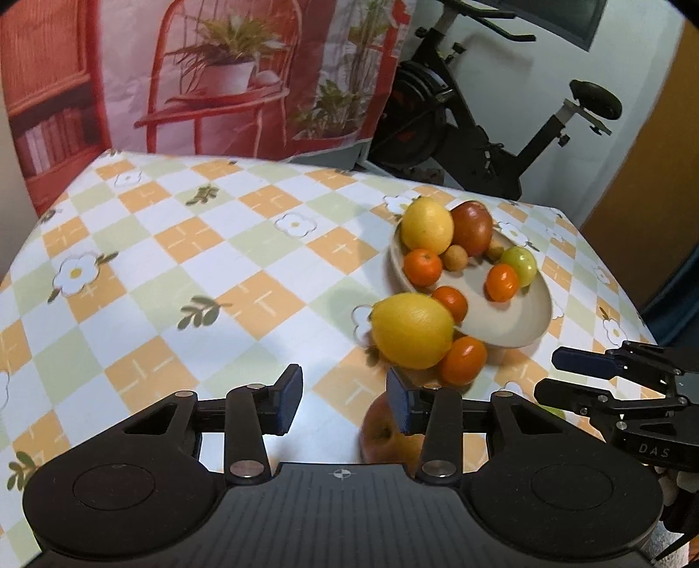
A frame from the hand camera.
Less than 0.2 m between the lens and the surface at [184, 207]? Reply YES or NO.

NO.

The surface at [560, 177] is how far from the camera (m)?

1.145

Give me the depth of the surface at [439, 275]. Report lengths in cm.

30.2

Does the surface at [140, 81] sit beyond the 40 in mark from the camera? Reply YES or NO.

NO.

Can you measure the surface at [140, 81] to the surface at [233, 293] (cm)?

58.9

